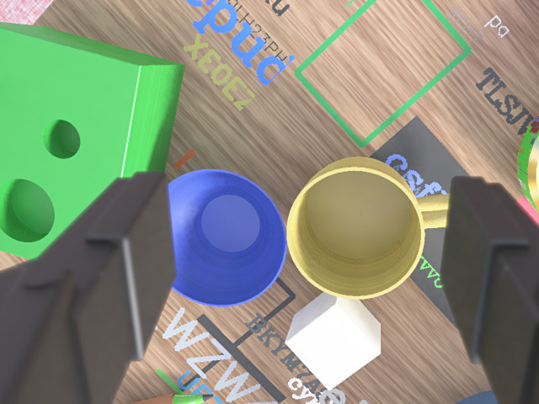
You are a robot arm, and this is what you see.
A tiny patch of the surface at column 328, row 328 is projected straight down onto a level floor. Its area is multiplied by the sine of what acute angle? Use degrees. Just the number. 90
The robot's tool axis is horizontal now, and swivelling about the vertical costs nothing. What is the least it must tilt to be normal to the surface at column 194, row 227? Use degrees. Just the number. 40
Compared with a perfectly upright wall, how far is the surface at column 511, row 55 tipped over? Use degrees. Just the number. 90
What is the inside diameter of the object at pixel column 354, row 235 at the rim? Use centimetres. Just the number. 7
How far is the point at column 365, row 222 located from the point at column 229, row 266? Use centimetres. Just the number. 10
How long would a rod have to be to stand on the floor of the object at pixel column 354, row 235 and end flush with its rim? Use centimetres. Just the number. 5
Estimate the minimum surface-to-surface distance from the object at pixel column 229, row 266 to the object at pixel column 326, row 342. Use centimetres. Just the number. 3
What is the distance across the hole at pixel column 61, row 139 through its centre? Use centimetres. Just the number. 2
